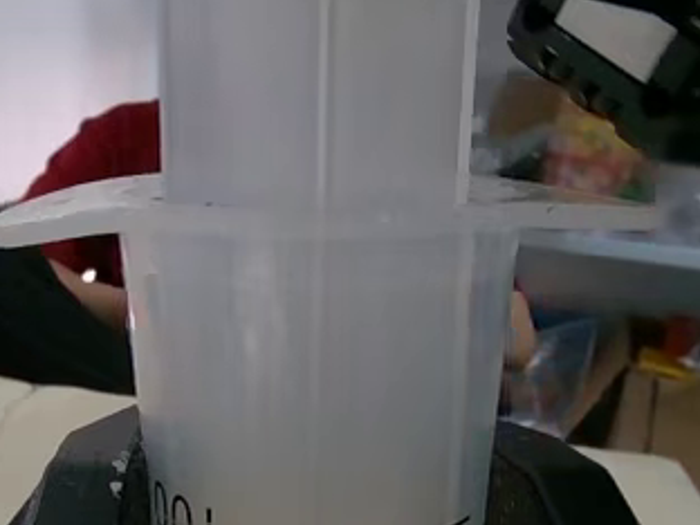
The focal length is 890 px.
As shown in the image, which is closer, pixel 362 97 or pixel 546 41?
pixel 362 97

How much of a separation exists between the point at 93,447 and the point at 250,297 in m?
0.024

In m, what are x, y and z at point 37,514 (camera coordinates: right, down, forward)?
(-0.026, 0.021, 0.069)

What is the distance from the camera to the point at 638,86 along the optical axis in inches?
4.95

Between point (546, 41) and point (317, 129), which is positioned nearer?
point (317, 129)

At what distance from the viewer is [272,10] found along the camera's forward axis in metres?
0.072

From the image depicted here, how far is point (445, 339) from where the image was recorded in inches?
3.00

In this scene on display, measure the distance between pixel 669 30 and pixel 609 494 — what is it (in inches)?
2.70

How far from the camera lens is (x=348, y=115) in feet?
0.241

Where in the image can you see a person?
(41, 286)

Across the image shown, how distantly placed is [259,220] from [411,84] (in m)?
0.017

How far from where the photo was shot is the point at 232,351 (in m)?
0.074

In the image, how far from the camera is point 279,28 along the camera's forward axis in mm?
72

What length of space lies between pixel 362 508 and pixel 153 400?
0.071ft

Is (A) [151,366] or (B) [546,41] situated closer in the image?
(A) [151,366]

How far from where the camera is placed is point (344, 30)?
0.238 feet

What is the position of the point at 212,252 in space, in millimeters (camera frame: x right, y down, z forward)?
(-12, -1, 73)

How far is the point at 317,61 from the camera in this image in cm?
7.3
